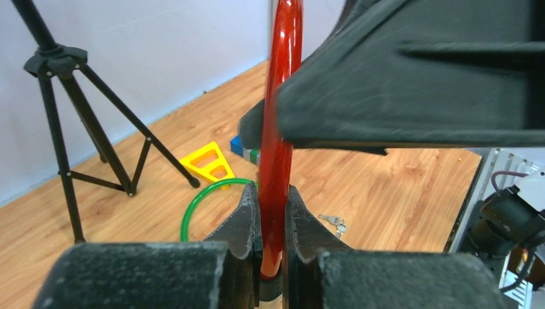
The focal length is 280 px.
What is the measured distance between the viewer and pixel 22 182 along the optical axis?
567mm

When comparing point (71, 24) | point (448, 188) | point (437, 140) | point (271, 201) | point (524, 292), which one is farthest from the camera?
point (448, 188)

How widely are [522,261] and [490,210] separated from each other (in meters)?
0.156

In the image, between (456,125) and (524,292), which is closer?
(456,125)

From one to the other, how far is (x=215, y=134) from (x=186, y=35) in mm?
264

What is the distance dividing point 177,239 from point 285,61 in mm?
482

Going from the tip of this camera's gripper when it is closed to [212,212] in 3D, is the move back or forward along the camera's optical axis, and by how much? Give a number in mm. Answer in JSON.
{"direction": "forward", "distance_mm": 396}

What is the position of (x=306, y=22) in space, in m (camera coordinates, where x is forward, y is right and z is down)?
(0.853, 0.088, -0.416)

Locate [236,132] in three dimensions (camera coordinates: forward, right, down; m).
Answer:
(0.707, -0.103, -0.063)

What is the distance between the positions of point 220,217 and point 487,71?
515mm

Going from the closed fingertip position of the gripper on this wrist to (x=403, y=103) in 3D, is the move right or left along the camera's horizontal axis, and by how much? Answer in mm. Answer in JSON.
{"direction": "right", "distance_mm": 32}

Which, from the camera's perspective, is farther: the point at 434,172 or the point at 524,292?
the point at 434,172

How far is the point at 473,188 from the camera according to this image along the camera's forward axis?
0.612 meters

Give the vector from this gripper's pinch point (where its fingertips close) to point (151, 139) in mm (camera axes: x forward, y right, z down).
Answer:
(321, -213, -48)

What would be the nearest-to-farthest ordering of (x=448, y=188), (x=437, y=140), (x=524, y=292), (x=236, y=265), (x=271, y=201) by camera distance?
1. (x=236, y=265)
2. (x=437, y=140)
3. (x=271, y=201)
4. (x=524, y=292)
5. (x=448, y=188)

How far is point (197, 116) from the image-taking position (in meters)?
0.746

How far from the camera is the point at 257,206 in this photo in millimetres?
112

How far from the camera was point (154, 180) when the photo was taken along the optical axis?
59.4 centimetres

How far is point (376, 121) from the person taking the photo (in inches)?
2.58

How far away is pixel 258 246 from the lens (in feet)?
0.297

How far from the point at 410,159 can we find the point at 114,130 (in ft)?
2.351

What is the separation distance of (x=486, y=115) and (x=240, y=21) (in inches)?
33.77

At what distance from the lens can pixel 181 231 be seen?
507mm

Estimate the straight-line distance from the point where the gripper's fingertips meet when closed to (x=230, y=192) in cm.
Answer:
44.4

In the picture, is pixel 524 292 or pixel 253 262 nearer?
pixel 253 262

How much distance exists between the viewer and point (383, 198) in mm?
582

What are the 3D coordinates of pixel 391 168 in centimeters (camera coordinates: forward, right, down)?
(64.1, 26.2, 2.7)
